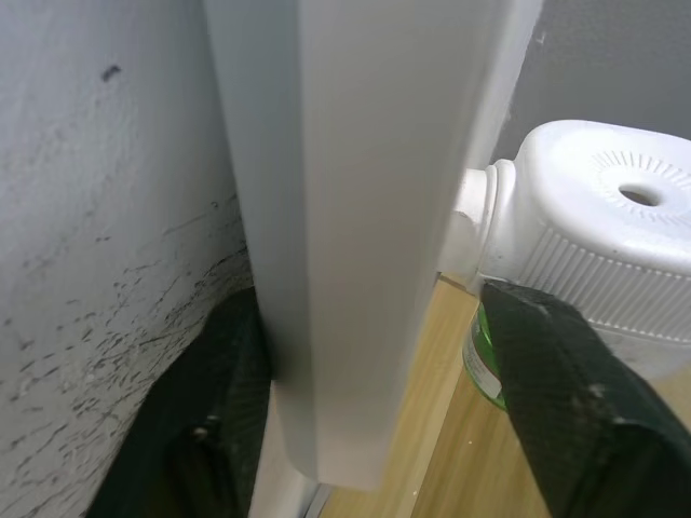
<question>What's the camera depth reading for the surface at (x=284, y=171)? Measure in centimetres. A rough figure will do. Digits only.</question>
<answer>6</answer>
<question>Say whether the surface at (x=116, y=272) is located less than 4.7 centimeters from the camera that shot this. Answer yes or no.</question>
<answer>No</answer>
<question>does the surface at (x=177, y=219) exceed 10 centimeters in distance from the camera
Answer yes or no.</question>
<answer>No</answer>
